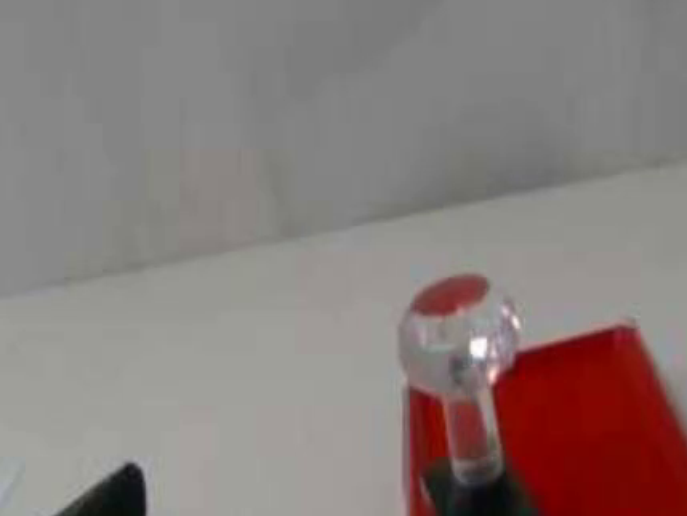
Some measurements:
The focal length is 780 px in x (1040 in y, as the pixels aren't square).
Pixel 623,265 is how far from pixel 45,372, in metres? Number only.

0.306

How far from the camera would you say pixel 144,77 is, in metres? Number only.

0.483

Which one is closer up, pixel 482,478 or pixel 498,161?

pixel 482,478

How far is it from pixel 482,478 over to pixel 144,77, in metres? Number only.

0.339

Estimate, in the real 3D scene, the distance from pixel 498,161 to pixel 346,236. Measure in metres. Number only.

0.096

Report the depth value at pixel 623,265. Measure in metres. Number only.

0.355

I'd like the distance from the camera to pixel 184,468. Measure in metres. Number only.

0.319

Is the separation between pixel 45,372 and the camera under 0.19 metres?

No

